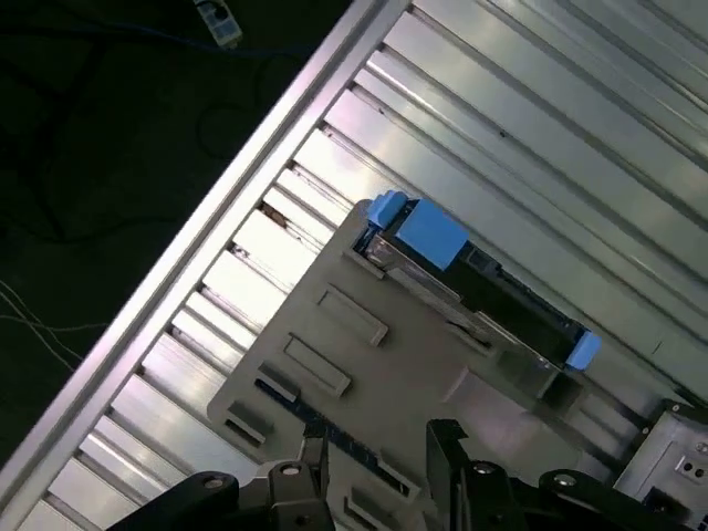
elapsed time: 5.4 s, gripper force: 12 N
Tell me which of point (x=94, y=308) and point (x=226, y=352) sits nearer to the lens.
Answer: point (x=226, y=352)
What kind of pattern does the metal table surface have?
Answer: Parallel straight grooves
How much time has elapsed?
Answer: 5.4 s
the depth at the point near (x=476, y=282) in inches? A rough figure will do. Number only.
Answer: 7
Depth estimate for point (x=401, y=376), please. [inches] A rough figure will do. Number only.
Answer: 13
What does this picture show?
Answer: A black gripper is above a grey plate with slots and a black and blue part, all on a grooved metal table.
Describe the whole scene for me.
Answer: A grooved silver metal table runs diagonally across the view, with a dark floor and some cables beyond its edge. On the table is a grey plate with raised rectangular holders, a thin dark strip lying across it, and a black part with bright blue pieces at its upper right side. Black gripper fingers reach in from the bottom, and part of a metal device shows at the lower right.
